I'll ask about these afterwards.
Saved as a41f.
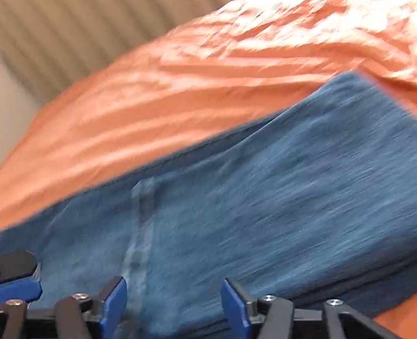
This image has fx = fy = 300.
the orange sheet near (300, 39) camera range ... 42.7 cm
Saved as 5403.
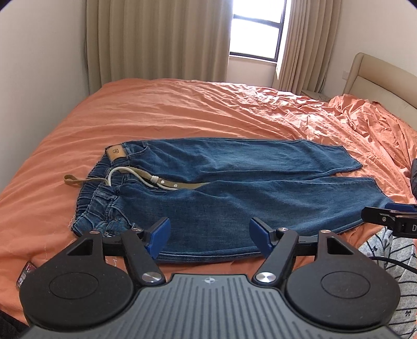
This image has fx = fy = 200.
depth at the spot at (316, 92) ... 198.5 cm
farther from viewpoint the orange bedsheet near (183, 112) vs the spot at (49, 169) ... the orange bedsheet near (183, 112)
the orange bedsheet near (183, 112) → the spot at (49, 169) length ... 53.4 cm
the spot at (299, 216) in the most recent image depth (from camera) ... 41.3 cm
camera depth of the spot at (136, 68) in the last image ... 159.5 cm
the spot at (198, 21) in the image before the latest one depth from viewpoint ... 86.4 cm
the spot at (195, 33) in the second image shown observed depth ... 144.9 cm
